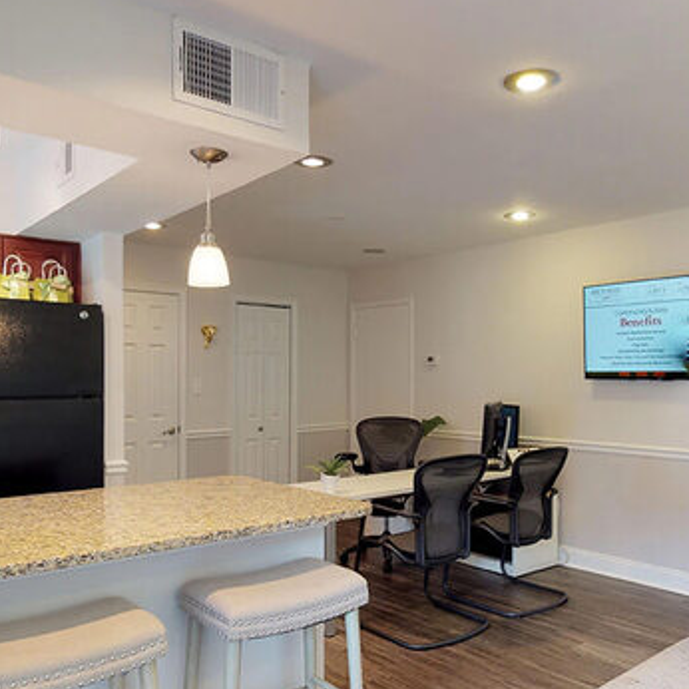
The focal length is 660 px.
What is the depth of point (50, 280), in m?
3.26
